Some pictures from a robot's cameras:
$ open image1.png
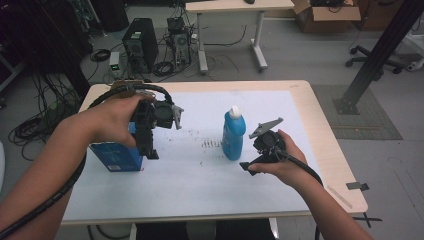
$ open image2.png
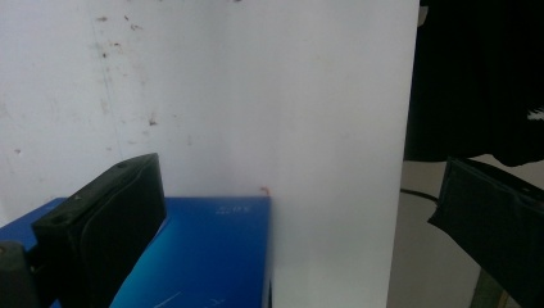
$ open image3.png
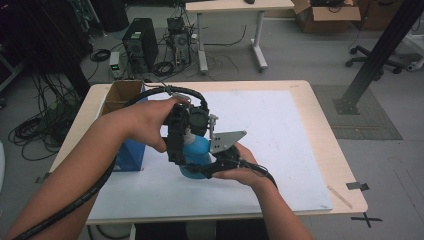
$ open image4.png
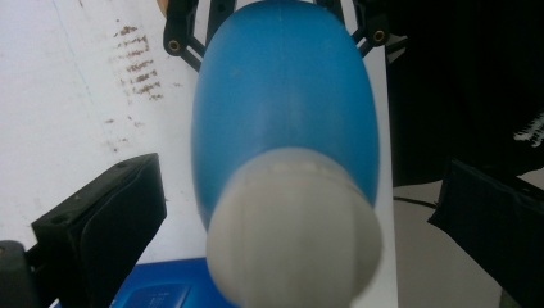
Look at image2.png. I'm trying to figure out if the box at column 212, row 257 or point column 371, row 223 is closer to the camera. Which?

box at column 212, row 257

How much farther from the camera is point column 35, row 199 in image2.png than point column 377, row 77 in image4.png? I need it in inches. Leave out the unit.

1.7

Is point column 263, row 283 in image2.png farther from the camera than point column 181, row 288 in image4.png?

no

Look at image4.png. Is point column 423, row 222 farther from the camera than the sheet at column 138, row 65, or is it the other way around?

point column 423, row 222

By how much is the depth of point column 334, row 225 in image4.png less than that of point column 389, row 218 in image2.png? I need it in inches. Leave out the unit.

10.4

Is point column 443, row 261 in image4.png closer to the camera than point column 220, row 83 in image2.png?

no

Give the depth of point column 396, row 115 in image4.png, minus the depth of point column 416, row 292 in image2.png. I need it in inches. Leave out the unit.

-30.0

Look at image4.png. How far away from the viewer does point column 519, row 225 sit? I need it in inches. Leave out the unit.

3.1

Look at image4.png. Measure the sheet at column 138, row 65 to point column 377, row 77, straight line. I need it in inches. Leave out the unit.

9.4

